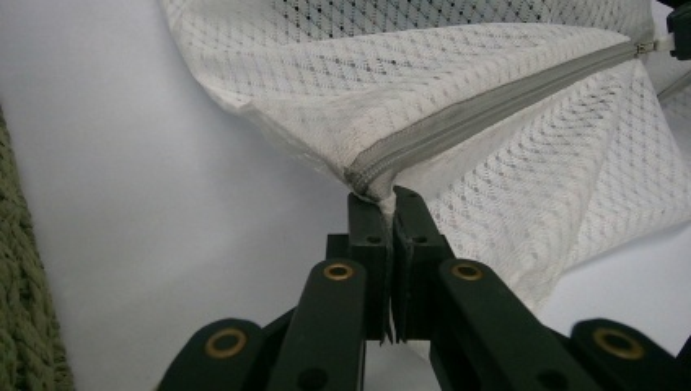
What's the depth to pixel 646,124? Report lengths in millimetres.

204 millimetres

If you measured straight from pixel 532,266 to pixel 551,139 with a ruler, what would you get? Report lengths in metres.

0.081 metres

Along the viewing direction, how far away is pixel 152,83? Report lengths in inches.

7.0 inches

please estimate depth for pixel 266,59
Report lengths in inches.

6.4 inches

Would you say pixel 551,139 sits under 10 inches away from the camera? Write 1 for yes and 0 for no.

1

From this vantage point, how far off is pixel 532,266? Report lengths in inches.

5.3 inches

